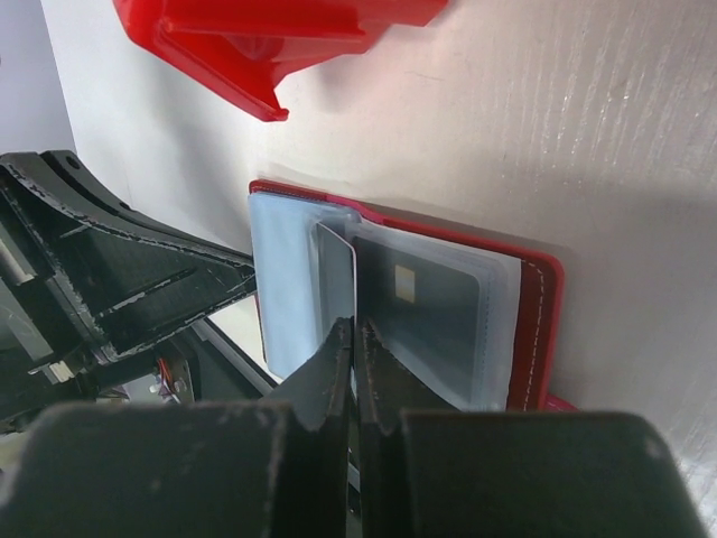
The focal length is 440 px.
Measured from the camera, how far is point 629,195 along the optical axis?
0.097 m

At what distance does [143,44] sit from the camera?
0.283ft

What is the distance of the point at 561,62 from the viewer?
3.92 inches

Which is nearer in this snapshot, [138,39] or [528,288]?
[138,39]

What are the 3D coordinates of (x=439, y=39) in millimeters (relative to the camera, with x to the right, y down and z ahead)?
(22, -64, 121)

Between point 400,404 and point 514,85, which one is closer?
point 400,404

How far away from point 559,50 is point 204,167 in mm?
216

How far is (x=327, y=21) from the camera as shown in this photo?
0.329ft

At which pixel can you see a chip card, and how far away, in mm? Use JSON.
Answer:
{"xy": [420, 297], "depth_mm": 148}

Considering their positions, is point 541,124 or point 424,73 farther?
point 424,73

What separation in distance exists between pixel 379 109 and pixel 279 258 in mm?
89

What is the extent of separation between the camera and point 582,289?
0.363 ft

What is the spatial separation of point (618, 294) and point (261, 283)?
16.2 cm

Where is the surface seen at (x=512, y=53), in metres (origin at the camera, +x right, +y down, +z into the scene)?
(0.037, -0.053, 0.107)

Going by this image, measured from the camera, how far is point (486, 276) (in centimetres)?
12.6

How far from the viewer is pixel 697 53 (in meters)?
0.082

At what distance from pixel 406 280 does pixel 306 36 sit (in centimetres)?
8.1

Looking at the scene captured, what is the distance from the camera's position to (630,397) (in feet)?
0.356
